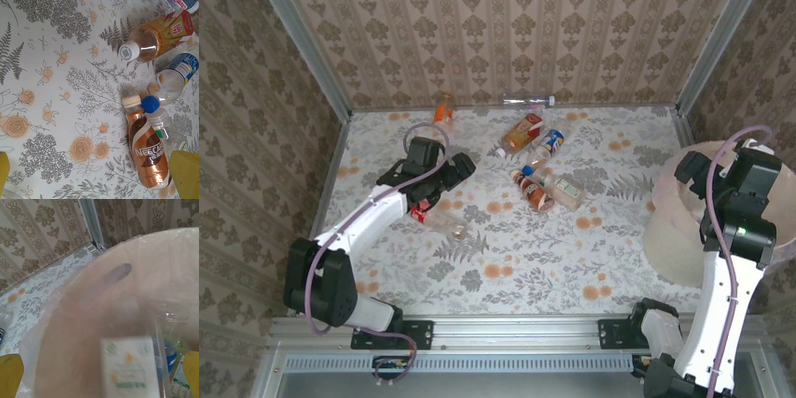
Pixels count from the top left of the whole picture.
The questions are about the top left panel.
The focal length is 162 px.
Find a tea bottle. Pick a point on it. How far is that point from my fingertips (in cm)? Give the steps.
Where the fingertips would meet: at (88, 158), depth ≈ 9.4 cm
Tea bottle: at (156, 39), depth ≈ 26.4 cm
Forward = object depth − fingertip depth = 26.4 − 9.4 = 17.0 cm
Right of the fingertips ≈ 11.6 cm
Down from the fingertips ≈ -13.3 cm
Straight-line distance = √(forward² + right² + down²) = √(17.0² + 11.6² + (-13.3)²) = 24.5 cm
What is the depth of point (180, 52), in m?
0.427
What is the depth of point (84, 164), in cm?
25.8
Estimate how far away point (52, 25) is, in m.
0.233
